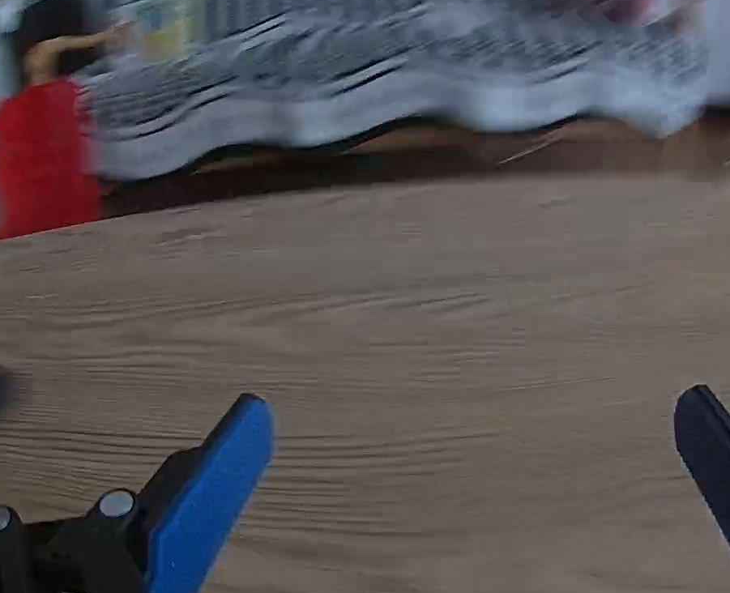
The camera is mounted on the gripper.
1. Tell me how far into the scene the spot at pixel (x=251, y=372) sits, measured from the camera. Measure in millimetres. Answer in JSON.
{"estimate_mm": 334}
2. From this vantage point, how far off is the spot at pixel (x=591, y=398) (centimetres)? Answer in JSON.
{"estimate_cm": 27.2}
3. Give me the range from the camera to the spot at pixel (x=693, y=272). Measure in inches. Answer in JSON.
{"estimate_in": 13.4}
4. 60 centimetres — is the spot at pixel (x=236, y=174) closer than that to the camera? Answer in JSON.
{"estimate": false}
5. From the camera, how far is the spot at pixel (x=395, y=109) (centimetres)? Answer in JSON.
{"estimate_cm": 95.1}
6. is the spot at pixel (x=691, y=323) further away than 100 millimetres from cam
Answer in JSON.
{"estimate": true}
